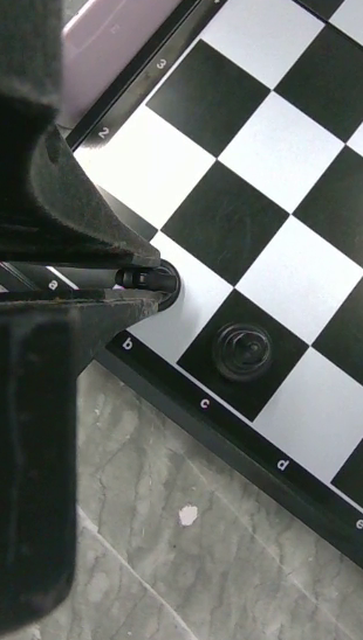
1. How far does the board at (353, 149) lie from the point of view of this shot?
Around 170 millimeters.
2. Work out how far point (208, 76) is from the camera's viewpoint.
Around 173 millimeters.
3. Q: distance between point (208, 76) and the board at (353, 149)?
Around 57 millimeters.
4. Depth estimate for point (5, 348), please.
Around 32 millimeters.
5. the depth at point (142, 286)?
Around 150 millimeters.
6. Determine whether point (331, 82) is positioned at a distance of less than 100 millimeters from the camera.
No.
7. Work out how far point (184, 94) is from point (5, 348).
Around 163 millimeters.
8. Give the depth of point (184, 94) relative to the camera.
Around 173 millimeters.
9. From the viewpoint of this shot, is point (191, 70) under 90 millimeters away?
No.
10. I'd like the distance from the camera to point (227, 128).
Around 172 millimeters.
